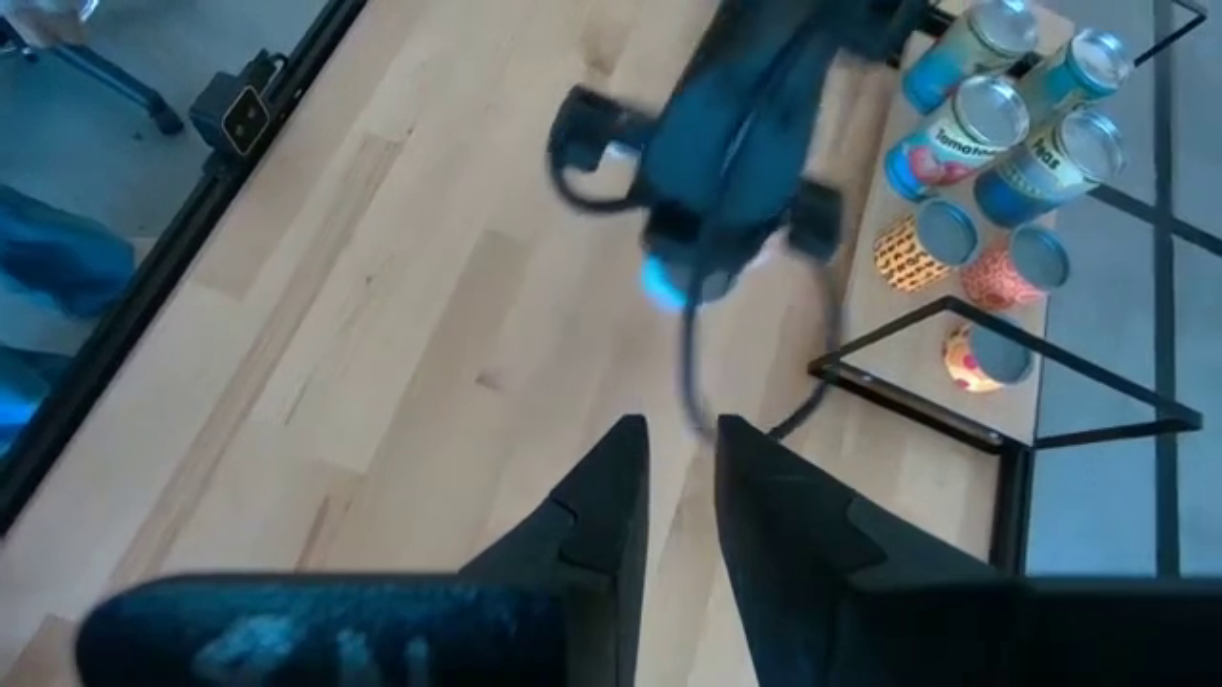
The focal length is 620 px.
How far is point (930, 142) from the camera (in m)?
0.539
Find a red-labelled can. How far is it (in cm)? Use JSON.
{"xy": [1020, 270], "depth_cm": 52.3}
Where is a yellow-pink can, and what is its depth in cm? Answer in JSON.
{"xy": [990, 363], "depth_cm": 51.7}
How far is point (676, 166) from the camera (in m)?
0.253
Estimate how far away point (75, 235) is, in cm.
104.4
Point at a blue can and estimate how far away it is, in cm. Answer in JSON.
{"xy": [1083, 73], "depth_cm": 55.8}
